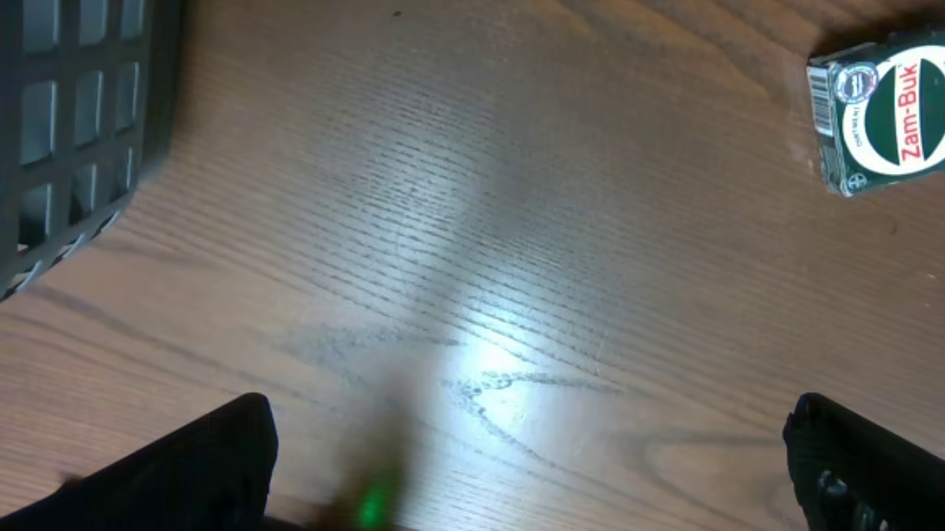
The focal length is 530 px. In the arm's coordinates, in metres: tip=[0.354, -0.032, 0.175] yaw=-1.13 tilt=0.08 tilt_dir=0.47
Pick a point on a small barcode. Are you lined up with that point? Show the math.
Small barcode: at (817, 74)
Where the gripper would land: (525, 171)
Offset right in the picture: about 0.130 m
Offset up in the picture: about 0.051 m
Picture right, in the arm's axes = (cos(yaw), sin(yaw)) = (cos(-1.13), sin(-1.13)) = (0.427, -0.904)
Picture up, in the arm's axes = (-sin(yaw), cos(yaw)) = (0.904, 0.427)
Move = offset right * picture right + offset up * picture up = 0.130 * (0.427, -0.904) + 0.051 * (0.904, 0.427) = (0.102, -0.096) m
Goal = tip + move = (0.354, -0.032) + (0.102, -0.096) = (0.456, -0.128) m
Length of the move = sqrt(0.102^2 + (-0.096)^2) = 0.140 m
Lined up (within 0.02 m)? 0.140 >= 0.02, so no
